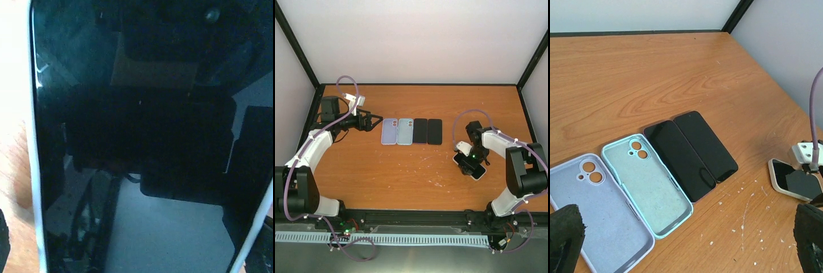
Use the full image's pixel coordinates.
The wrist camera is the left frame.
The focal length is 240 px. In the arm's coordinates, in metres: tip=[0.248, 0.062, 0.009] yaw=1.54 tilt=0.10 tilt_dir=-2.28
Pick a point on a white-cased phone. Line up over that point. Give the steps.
White-cased phone: at (139, 144)
Going straight down, the gripper lands at: (124, 218)
Gap right in the picture ≈ 0.006 m
Gap up in the picture ≈ 0.034 m
Picture right, in the arm's axes = (cos(yaw), sin(yaw)) = (cos(1.54), sin(1.54)) = (0.031, 1.000)
Picture up, in the arm's axes = (-sin(yaw), cos(yaw)) = (-1.000, 0.031)
Move = gap right × picture right + gap up × picture up = 0.006 × (0.031, 1.000) + 0.034 × (-1.000, 0.031) = (-0.034, 0.007) m
Target = tip + move = (0.248, 0.062) + (-0.034, 0.007) = (0.214, 0.069) m
Length of the move = √((-0.034)² + 0.007²) = 0.035 m
Lined up to begin with (within 0.02 m)? 0.035 ≥ 0.02, so no
